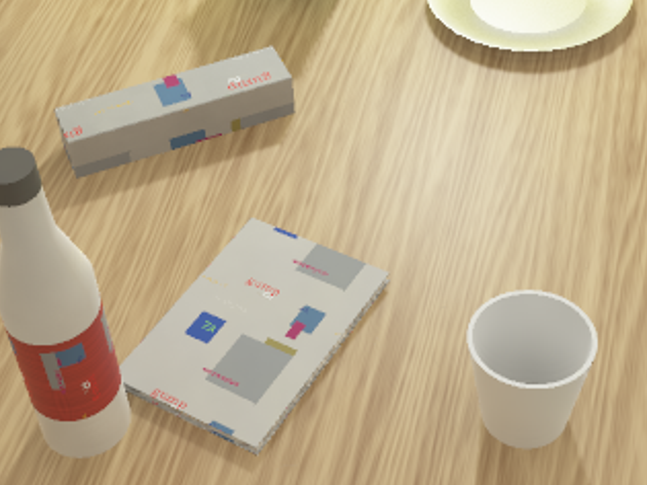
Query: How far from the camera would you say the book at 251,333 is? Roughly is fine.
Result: ~35 in
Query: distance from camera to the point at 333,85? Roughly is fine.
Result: ~43 in
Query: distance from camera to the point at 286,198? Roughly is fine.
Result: ~39 in
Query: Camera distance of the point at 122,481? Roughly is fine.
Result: ~32 in
